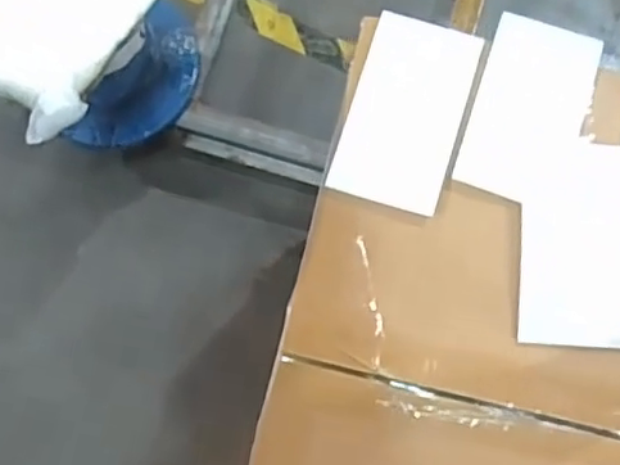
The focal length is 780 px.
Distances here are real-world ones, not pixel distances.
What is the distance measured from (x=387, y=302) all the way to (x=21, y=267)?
753 mm

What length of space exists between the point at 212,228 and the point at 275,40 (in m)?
0.31

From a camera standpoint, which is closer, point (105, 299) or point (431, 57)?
point (431, 57)

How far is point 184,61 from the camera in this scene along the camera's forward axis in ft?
3.42

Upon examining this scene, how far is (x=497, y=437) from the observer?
522 millimetres

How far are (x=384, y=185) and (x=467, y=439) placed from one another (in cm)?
18.4

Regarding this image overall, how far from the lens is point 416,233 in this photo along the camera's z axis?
54.9 centimetres

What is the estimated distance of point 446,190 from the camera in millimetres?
555

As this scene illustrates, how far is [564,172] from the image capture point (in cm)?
54.8

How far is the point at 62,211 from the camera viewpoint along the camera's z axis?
1.14 metres

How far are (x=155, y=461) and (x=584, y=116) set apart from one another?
0.79 m

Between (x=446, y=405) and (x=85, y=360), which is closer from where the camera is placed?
(x=446, y=405)

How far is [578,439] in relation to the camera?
519 millimetres

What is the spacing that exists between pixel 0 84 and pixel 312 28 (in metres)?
0.58

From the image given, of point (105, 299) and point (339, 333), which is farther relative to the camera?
point (105, 299)

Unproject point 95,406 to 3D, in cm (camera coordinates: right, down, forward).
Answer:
(-29.6, 24.1, 109.1)

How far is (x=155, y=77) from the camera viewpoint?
102.9 centimetres

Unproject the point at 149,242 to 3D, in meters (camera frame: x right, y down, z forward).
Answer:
(-0.235, 0.014, 1.147)

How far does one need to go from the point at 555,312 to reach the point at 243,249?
680 millimetres

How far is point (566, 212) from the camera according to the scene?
0.54 meters

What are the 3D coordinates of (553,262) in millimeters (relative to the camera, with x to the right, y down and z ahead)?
(171, 21, 539)
